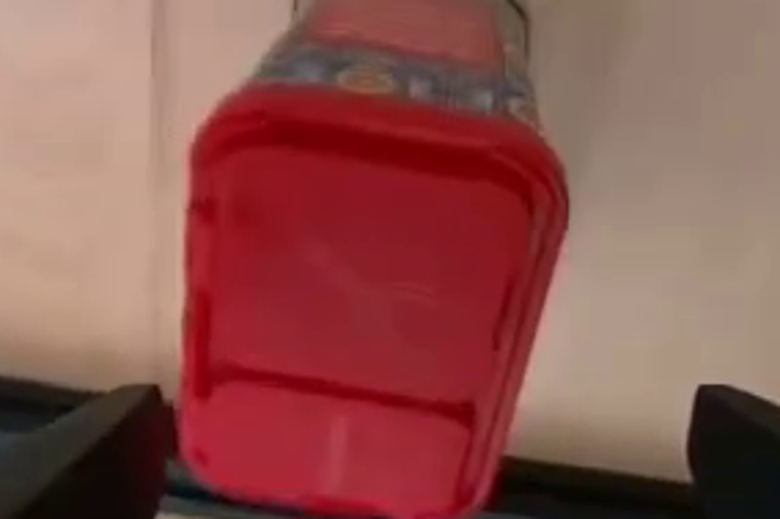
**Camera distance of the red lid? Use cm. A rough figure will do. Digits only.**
11

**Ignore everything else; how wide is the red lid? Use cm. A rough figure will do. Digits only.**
5

